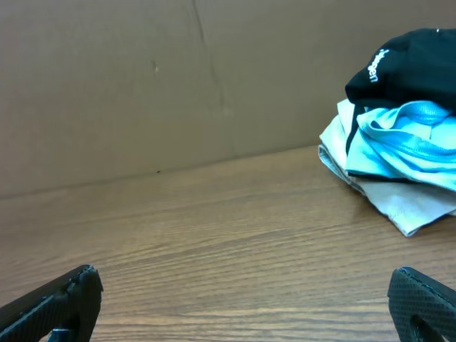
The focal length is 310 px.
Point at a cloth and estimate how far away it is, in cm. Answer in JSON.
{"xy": [414, 143], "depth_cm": 32.3}
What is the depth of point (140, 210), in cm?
54.8
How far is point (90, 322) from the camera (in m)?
0.090
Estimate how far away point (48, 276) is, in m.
0.435
